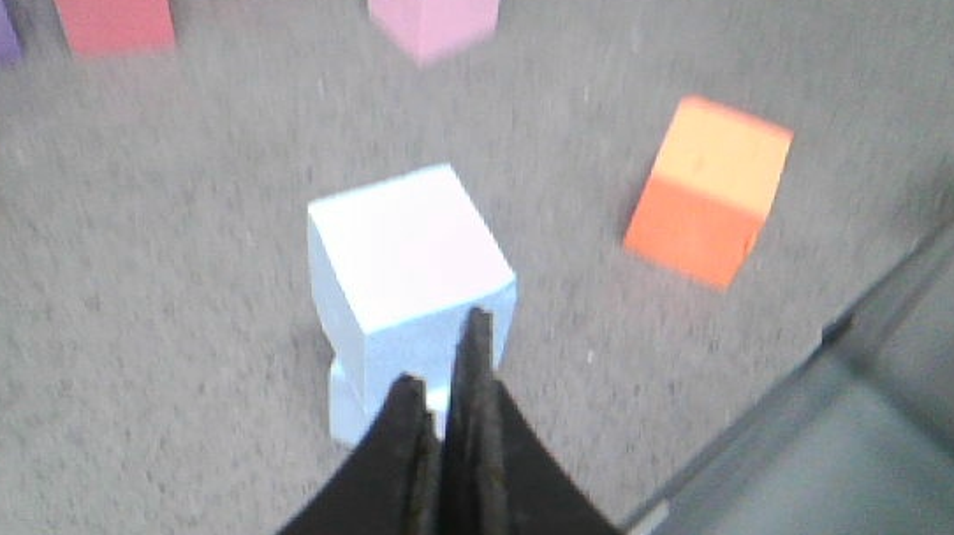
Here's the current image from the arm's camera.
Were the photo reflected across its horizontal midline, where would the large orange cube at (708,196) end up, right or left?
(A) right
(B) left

(A)

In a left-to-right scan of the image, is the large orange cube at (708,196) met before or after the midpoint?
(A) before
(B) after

(B)

